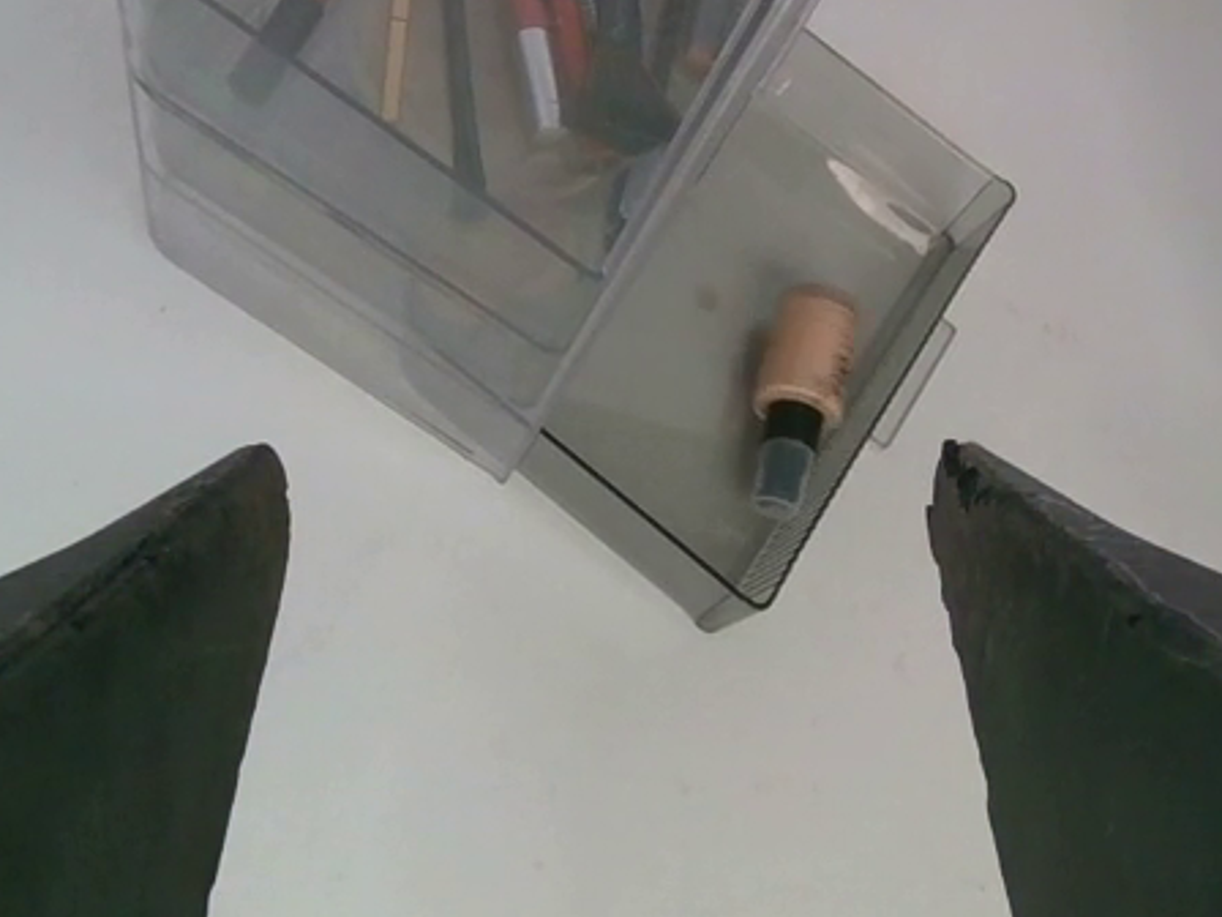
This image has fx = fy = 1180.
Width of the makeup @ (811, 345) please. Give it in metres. 0.038 metres
